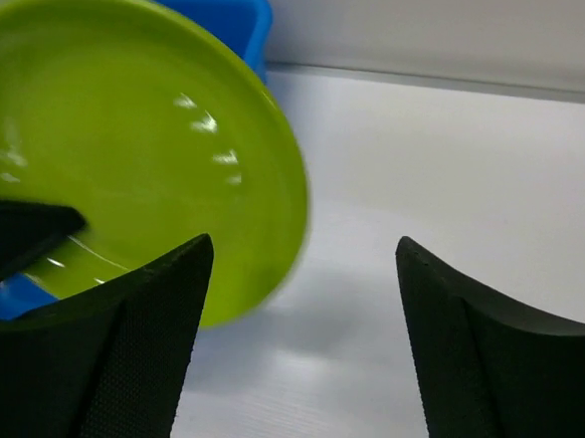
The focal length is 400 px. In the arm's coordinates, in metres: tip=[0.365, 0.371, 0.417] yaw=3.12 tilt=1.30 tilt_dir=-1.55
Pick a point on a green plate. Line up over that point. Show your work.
Green plate: at (127, 119)
Spot straight below the gripper: (354, 334)
Offset right in the picture ≈ -0.076 m
Offset up in the picture ≈ 0.055 m
Picture right, in the arm's axes = (cos(yaw), sin(yaw)) = (cos(3.12), sin(3.12)) = (-1.000, 0.022)
Picture up, in the arm's axes = (-sin(yaw), cos(yaw)) = (-0.022, -1.000)
Move = offset right · picture right + offset up · picture up = -0.076 · (-1.000, 0.022) + 0.055 · (-0.022, -1.000) = (0.075, -0.057) m
Goal = tip + move = (0.365, 0.371) + (0.075, -0.057) = (0.440, 0.314) m
Distance to move = √(0.075² + (-0.057)²) = 0.094 m
Lined up to begin with (within 0.02 m)? 0.094 ≥ 0.02, so no
